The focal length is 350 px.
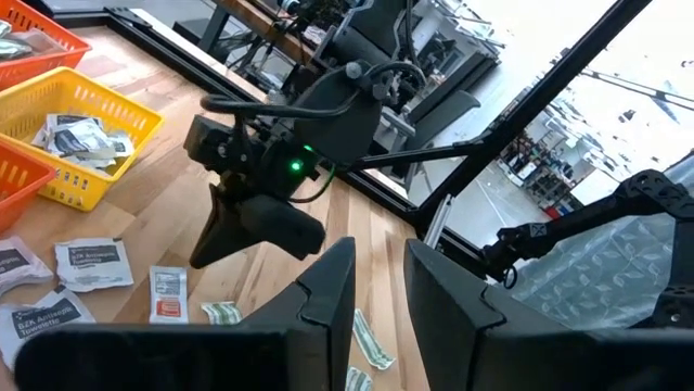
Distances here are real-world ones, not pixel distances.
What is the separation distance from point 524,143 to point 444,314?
5.22 metres

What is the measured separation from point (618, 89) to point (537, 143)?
1029 millimetres

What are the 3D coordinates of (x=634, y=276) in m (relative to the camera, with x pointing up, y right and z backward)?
(-0.437, 1.599, -1.943)

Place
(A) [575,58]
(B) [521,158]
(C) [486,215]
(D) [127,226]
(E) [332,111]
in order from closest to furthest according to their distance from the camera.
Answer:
(E) [332,111]
(D) [127,226]
(A) [575,58]
(C) [486,215]
(B) [521,158]

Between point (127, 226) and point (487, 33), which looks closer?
point (127, 226)

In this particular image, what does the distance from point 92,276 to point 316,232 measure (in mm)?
192

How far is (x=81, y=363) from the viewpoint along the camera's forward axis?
3.5cm

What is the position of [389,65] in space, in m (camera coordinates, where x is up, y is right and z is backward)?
(0.104, 0.032, -0.275)

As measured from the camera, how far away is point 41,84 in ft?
1.16

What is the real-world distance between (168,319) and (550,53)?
16.397 feet

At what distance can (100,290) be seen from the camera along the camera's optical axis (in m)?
0.29

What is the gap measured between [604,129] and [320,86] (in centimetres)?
515.7

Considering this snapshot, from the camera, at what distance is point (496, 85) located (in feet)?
14.67

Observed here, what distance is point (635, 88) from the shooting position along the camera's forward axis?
13.076ft

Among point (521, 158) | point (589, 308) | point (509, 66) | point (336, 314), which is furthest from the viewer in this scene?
point (521, 158)

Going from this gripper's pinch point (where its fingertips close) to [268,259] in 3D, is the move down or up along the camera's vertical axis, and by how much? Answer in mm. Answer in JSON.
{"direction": "down", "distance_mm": 57}

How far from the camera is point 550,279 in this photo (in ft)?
7.66

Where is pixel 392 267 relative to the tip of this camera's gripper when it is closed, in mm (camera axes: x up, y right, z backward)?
(-103, 65, -510)

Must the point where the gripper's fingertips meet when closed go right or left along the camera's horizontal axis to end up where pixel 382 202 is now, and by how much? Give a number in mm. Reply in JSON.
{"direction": "right", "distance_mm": 64}

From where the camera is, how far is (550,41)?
4139mm

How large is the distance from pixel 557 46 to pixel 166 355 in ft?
16.80

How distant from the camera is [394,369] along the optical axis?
43.3 centimetres

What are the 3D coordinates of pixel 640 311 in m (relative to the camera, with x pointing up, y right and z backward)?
(-0.606, 1.566, -1.867)

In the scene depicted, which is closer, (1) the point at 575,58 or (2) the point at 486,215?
(1) the point at 575,58

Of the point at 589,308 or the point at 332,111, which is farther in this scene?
the point at 589,308

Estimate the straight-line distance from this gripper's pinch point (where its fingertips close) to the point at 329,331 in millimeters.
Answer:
54

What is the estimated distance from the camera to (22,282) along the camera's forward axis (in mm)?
259
